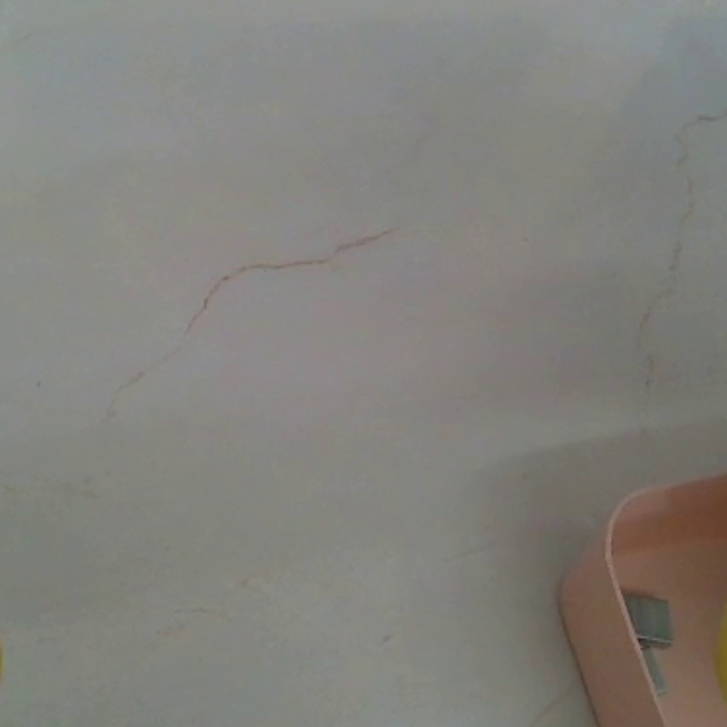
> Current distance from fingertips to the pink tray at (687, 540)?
0.182 metres
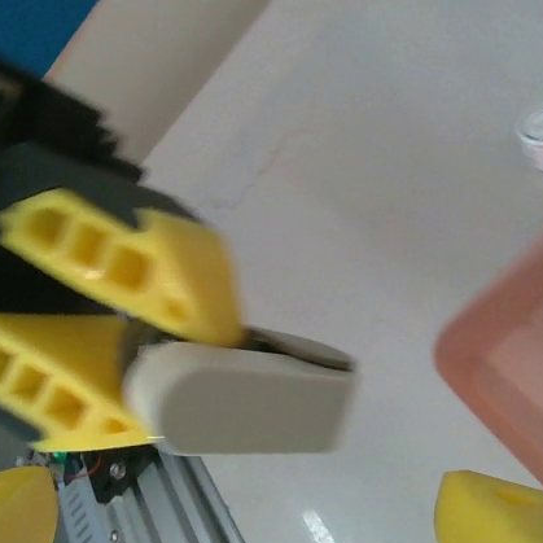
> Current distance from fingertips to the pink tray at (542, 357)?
0.229 metres
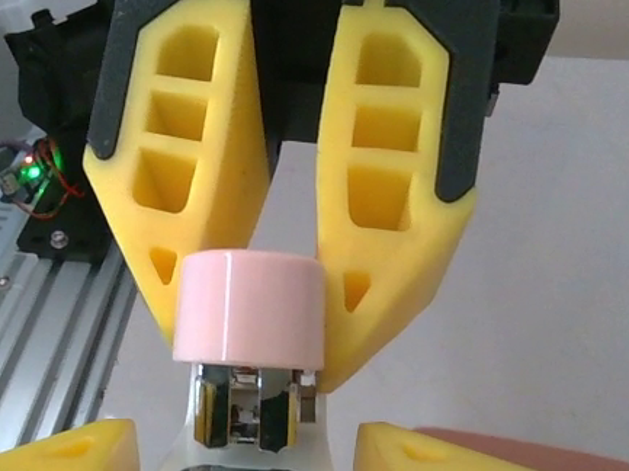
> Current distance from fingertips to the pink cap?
0.030 metres
